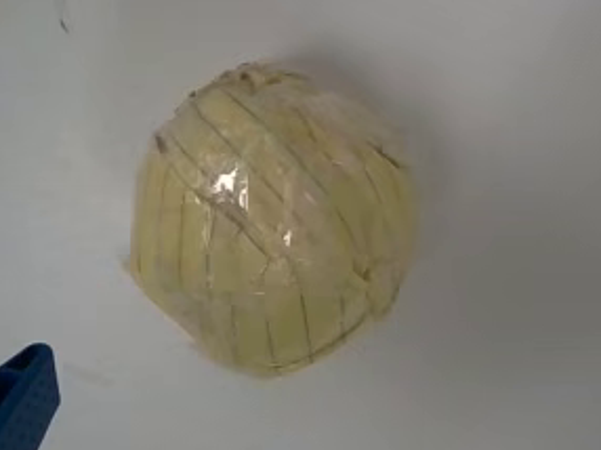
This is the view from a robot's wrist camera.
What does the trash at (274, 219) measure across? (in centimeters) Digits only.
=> 6.4
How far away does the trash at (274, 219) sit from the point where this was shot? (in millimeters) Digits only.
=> 166
